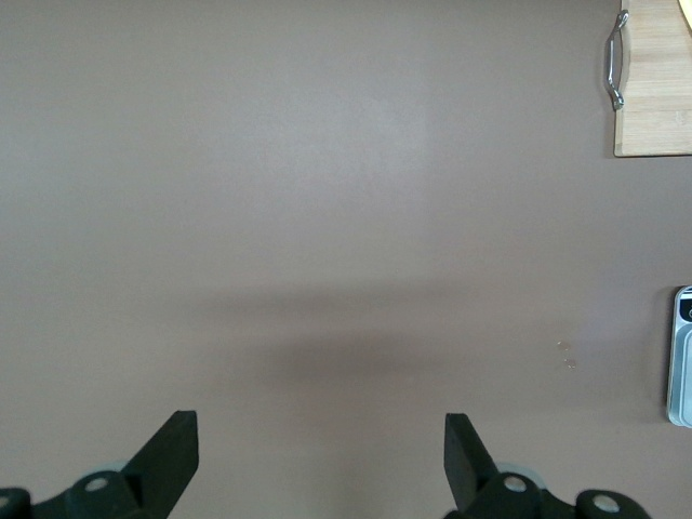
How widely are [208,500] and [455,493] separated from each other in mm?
603

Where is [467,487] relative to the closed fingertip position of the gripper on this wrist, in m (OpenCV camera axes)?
(0.045, 0.003, -0.043)

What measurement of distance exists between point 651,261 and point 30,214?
84.1cm

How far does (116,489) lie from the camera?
0.10 metres

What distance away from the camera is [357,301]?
57.4 cm

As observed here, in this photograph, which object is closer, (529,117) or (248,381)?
(529,117)

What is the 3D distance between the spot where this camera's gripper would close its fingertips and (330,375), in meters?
0.43

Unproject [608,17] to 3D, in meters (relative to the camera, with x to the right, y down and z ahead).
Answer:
(0.328, -0.313, 0.527)

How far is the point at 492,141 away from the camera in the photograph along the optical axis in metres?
0.55

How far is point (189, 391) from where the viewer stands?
1.929 feet

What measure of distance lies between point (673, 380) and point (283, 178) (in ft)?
1.98

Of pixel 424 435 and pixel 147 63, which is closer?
pixel 147 63

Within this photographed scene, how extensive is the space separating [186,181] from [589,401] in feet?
2.11

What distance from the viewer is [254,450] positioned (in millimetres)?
603

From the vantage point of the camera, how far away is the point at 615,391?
0.60m

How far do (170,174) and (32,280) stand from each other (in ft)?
0.78

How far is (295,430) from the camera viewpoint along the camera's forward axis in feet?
1.97

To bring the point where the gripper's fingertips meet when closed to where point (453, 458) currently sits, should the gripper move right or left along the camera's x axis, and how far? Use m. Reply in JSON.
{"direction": "right", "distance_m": 0.046}

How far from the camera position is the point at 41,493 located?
60.5 cm

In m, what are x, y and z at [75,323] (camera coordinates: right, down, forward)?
(-0.377, 0.082, 0.570)

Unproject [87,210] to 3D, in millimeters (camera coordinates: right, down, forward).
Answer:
(-346, -71, 548)

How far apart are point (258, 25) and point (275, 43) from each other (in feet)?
0.10

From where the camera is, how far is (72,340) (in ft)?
1.88

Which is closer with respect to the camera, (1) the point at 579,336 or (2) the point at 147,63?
(2) the point at 147,63

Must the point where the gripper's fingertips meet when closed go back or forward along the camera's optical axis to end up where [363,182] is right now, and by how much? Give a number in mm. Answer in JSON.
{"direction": "forward", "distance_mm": 386}
